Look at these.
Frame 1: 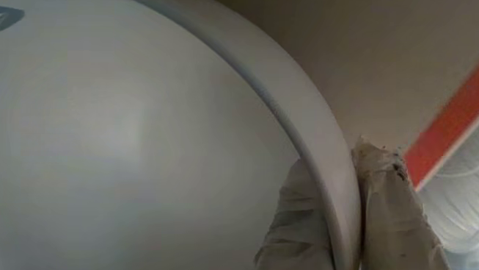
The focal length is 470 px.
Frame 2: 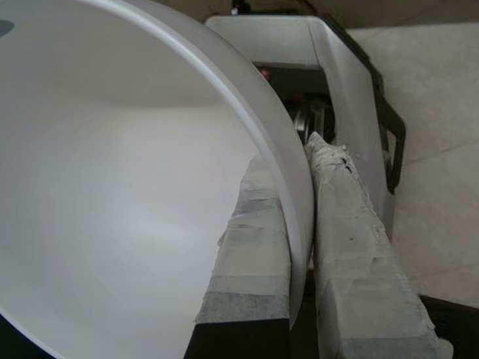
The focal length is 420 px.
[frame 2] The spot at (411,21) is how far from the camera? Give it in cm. 93.0 cm.
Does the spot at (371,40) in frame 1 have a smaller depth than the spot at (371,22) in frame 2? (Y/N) Y.
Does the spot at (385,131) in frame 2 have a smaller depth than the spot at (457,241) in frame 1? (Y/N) N.
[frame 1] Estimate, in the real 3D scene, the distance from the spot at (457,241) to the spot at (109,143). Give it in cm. 27.9 cm.
